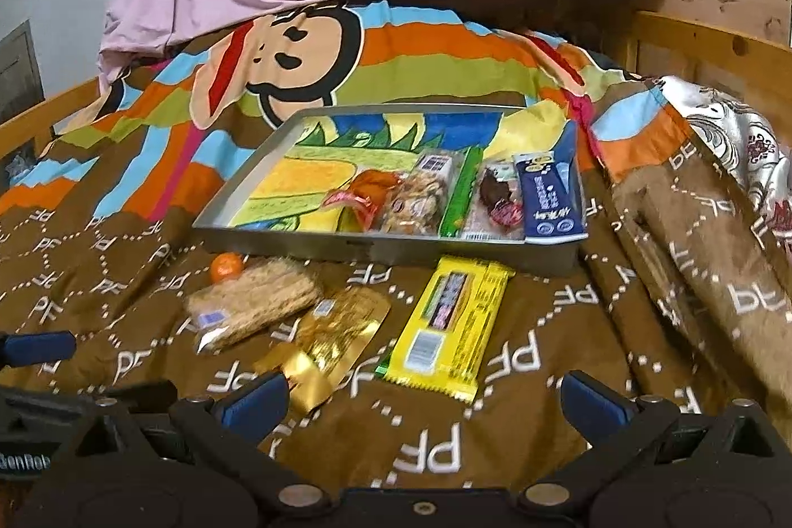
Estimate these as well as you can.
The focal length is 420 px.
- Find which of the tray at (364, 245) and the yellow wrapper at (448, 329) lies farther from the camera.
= tray
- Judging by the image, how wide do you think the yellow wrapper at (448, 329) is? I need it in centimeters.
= 5.0
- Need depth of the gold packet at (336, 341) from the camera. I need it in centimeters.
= 26.2
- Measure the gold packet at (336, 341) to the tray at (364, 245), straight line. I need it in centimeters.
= 8.9
